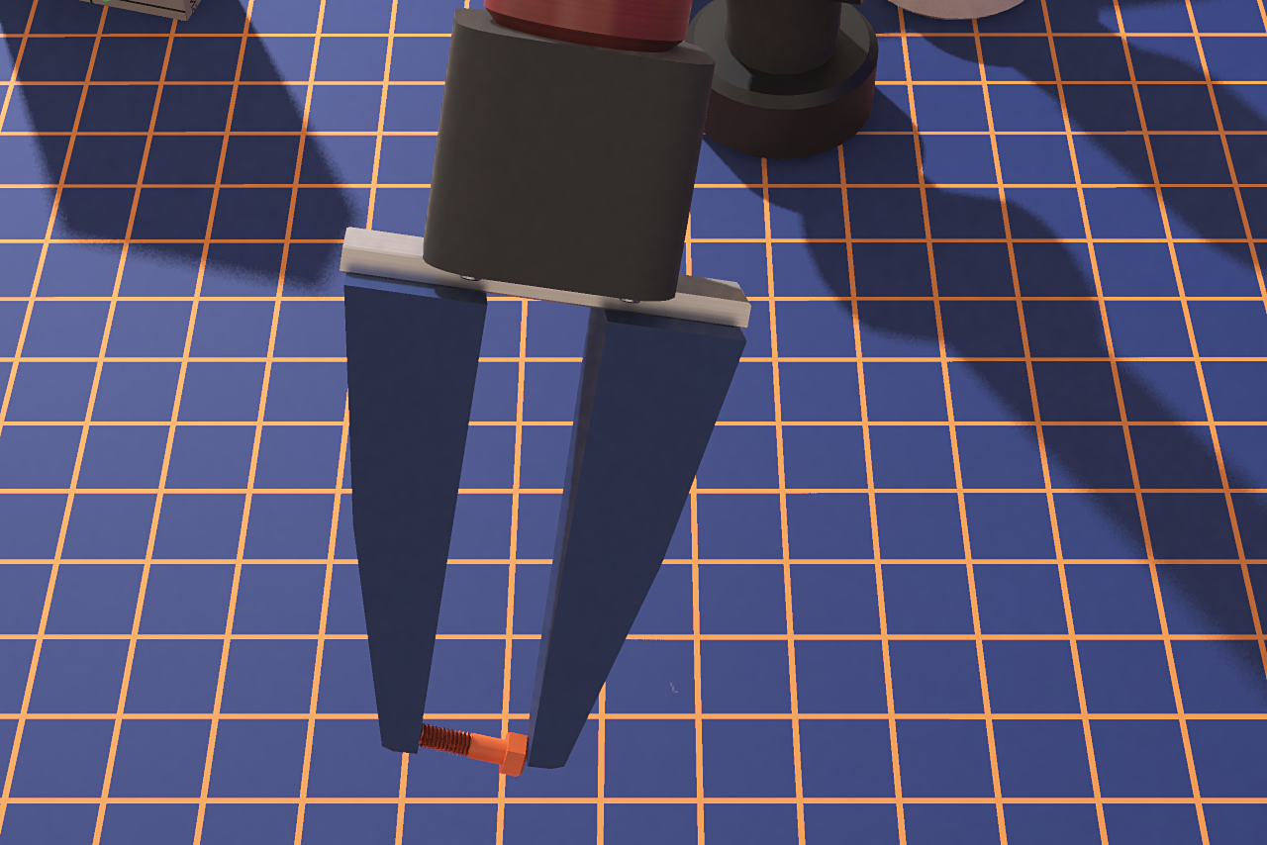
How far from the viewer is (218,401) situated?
2.703ft

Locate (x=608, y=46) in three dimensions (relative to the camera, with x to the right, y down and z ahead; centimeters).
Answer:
(-0.5, -7.8, 44.5)

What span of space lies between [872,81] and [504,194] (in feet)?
1.60

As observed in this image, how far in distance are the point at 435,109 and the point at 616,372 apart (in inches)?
19.36

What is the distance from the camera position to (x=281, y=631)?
0.75m

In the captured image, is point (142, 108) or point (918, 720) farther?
point (142, 108)

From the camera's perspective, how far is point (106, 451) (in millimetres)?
808

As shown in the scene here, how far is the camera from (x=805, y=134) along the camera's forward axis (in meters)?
0.90

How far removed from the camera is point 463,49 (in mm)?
443

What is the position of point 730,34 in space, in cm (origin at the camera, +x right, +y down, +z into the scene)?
(4.0, -16.1, 89.6)

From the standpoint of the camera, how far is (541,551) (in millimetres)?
777

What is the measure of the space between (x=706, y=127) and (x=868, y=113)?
2.75 inches

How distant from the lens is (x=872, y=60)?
90.3cm

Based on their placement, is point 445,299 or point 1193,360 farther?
point 1193,360

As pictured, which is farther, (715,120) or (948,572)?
(715,120)

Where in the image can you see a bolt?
(479, 747)

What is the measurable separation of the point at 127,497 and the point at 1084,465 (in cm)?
35.3

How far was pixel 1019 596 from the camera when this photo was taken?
2.505 ft
